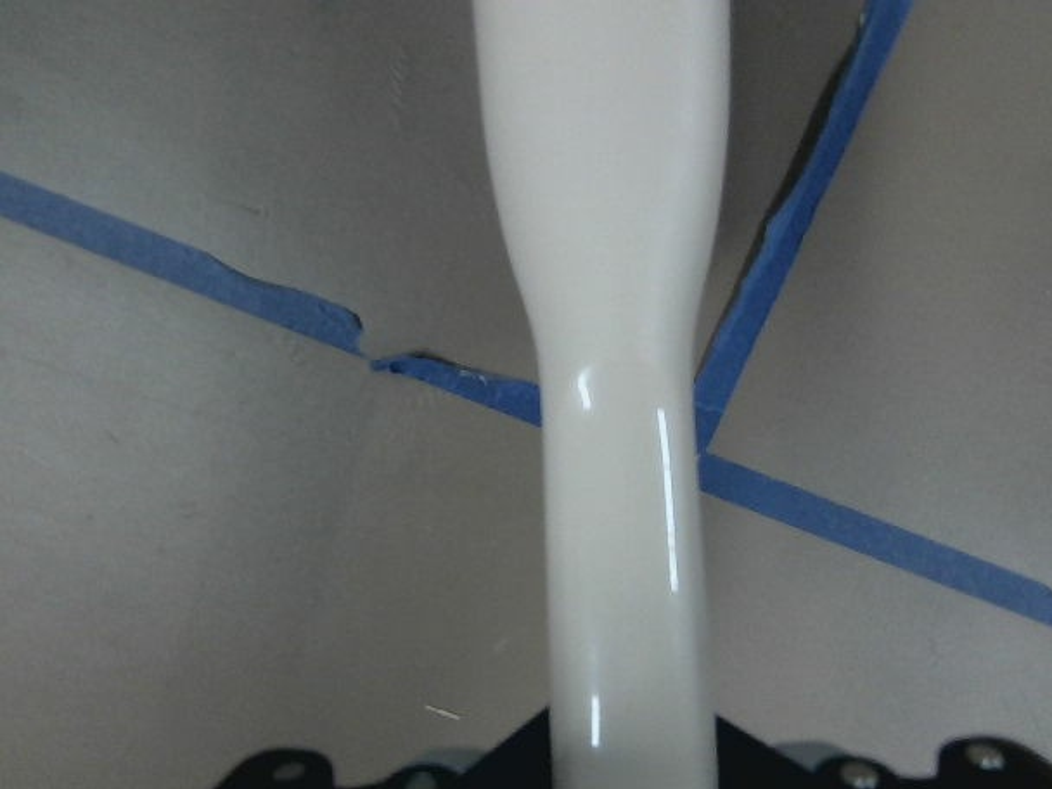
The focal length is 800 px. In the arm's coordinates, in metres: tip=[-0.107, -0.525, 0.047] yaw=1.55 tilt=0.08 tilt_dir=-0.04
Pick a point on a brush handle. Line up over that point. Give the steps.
Brush handle: at (601, 90)
Going straight down, the gripper lands at: (604, 603)
Offset right in the picture ≈ -0.001 m
Offset up in the picture ≈ 0.114 m
Picture right, in the arm's axes = (cos(yaw), sin(yaw)) = (cos(1.55), sin(1.55)) = (0.021, 1.000)
Picture up, in the arm's axes = (-sin(yaw), cos(yaw)) = (-1.000, 0.021)
Move = offset right × picture right + offset up × picture up = -0.001 × (0.021, 1.000) + 0.114 × (-1.000, 0.021) = (-0.114, 0.001) m
Target = tip + move = (-0.107, -0.525) + (-0.114, 0.001) = (-0.221, -0.524) m
Distance to move = √((-0.114)² + 0.001²) = 0.114 m
Lined up already (within 0.02 m)? 0.114 ≥ 0.02, so no
